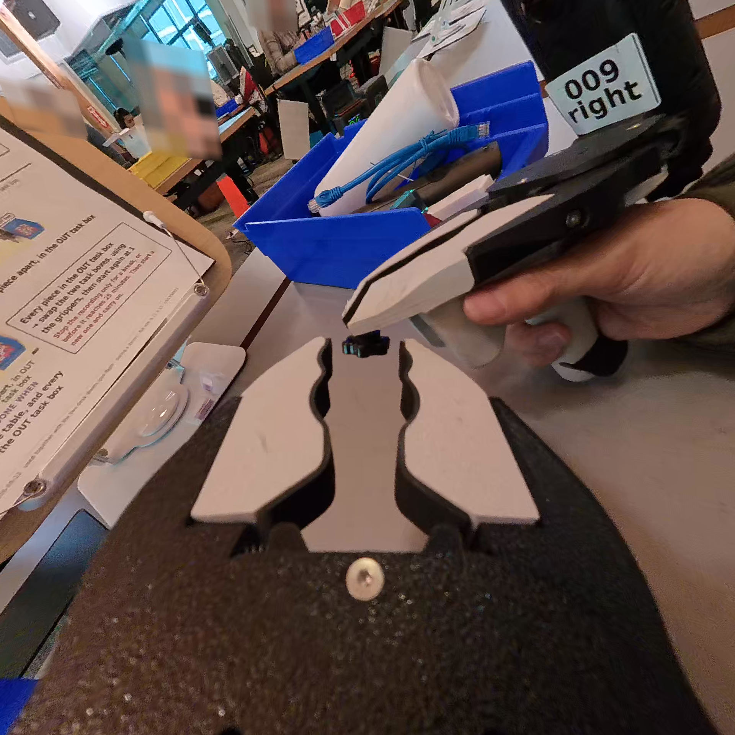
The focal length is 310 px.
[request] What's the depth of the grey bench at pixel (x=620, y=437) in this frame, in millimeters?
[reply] 172 millimeters
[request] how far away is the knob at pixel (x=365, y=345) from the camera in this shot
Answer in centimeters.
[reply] 13.9 centimeters
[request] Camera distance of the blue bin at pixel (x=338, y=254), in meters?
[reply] 0.317 meters
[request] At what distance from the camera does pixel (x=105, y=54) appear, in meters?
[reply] 4.926 meters
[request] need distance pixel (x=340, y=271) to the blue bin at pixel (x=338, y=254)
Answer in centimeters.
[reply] 3.0 centimeters
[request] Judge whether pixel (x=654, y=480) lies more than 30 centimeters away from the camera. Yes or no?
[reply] No
